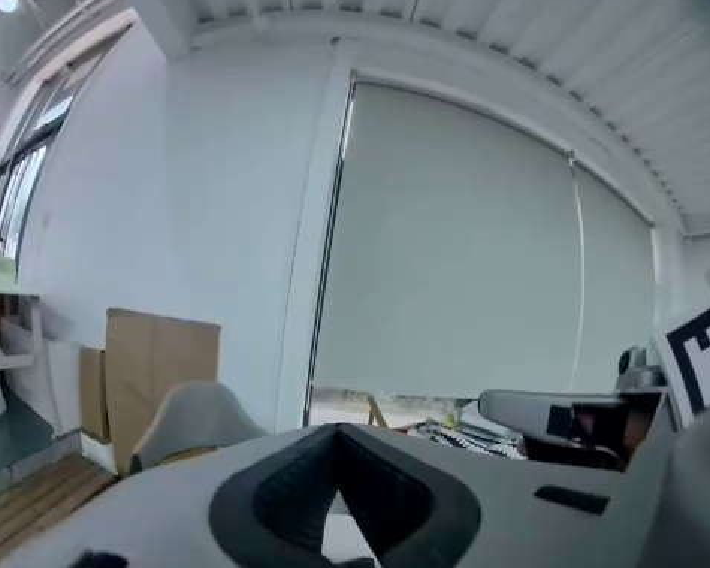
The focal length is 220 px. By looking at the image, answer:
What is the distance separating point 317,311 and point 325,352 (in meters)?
0.200

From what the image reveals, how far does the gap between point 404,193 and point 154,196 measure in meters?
1.281

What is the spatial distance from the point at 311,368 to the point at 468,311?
89.5cm

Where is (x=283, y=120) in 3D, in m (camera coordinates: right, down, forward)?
(-0.335, -0.821, 0.980)

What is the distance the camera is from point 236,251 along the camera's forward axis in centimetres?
86.7

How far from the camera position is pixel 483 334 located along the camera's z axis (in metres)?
1.184

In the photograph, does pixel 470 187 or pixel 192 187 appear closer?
pixel 192 187

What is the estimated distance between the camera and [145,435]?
42.3 centimetres

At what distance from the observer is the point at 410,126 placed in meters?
1.279

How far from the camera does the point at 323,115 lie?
99.7 centimetres

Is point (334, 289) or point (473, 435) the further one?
point (334, 289)

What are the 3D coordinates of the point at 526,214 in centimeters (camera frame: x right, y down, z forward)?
(113.6, -48.7, 131.4)

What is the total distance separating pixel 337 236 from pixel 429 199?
0.568 meters

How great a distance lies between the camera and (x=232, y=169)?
3.005 ft

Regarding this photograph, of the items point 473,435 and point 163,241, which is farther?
point 163,241

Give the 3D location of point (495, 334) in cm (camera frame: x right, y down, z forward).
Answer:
(82.5, 27.2, 119.4)

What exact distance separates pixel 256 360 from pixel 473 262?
3.975 ft

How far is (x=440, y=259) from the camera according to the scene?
3.926 feet

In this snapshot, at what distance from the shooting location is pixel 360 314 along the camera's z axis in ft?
3.603

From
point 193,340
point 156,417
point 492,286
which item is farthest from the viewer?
point 492,286

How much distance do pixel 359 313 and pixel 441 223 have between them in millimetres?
676

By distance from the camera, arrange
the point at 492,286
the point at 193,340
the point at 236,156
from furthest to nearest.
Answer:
the point at 492,286
the point at 236,156
the point at 193,340

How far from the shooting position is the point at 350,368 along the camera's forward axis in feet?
3.446
